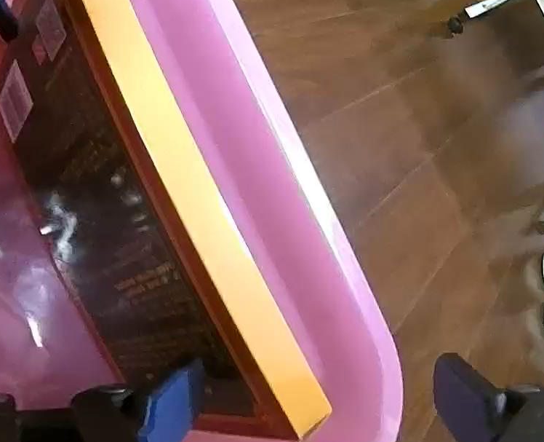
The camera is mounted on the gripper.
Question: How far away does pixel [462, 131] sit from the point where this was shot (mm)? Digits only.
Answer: 1067

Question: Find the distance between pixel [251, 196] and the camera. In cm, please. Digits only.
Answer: 16.7

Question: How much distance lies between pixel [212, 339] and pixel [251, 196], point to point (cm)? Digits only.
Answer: 4.6

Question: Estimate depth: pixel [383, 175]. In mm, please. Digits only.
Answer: 805

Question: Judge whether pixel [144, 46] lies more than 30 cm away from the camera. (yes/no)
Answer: no

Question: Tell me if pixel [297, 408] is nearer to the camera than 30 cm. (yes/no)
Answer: yes

